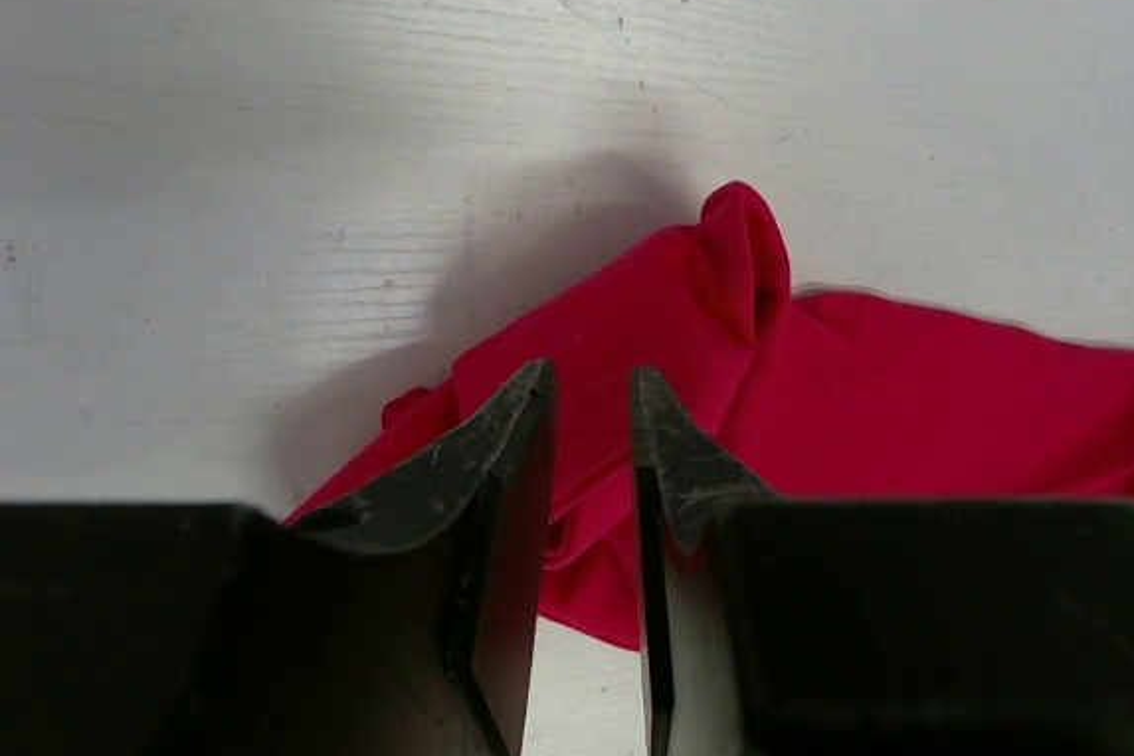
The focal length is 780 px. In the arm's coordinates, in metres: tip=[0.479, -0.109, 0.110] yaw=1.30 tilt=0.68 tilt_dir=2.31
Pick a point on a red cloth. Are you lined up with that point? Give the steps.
Red cloth: at (842, 394)
Spot straight below the gripper: (485, 263)
Gap right in the picture ~ 0.129 m
Gap up in the picture ~ -0.063 m
Picture right, in the arm's axes = (cos(yaw), sin(yaw)) = (cos(1.30), sin(1.30)) = (0.267, 0.964)
Picture up, in the arm's axes = (-sin(yaw), cos(yaw)) = (-0.964, 0.267)
Move = gap right * picture right + gap up * picture up = 0.129 * (0.267, 0.964) + (-0.063) * (-0.964, 0.267) = (0.095, 0.108) m
Target = tip + move = (0.479, -0.109) + (0.095, 0.108) = (0.574, -0.001) m
Distance to move = sqrt(0.095**2 + 0.108**2) = 0.144 m
Lined up (within 0.02 m)? 0.144 >= 0.02, so no
